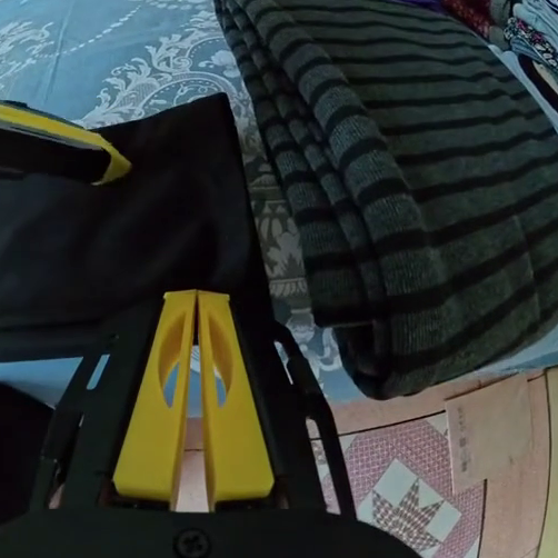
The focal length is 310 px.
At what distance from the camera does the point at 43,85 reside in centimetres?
37.8

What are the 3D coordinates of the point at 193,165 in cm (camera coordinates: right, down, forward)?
(-8.4, -12.0, 30.8)

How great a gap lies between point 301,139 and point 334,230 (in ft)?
0.312

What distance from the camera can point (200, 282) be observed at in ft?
0.886

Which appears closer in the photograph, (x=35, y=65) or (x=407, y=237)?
(x=407, y=237)

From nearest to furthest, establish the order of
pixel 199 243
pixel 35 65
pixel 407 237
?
1. pixel 407 237
2. pixel 199 243
3. pixel 35 65

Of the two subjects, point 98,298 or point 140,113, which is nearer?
point 98,298

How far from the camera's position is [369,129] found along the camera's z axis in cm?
23.3

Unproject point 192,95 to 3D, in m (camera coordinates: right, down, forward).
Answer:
(-0.109, -0.266, 0.398)

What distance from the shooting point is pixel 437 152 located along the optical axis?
0.939 ft

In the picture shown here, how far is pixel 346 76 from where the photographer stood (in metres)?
0.308

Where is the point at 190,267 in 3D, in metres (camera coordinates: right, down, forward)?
(-0.079, -0.011, 0.275)

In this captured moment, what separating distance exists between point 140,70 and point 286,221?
35.9 centimetres

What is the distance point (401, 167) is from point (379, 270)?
11.7 cm

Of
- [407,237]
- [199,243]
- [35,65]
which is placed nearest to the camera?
[407,237]

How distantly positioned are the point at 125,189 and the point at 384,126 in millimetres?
267

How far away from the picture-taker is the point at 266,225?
0.325m

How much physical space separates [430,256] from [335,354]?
5.58 inches

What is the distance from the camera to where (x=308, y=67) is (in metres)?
0.260

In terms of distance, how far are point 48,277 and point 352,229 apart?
0.286 metres

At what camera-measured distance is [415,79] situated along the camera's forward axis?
1.075 ft

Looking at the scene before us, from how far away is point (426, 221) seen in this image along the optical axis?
0.243 metres
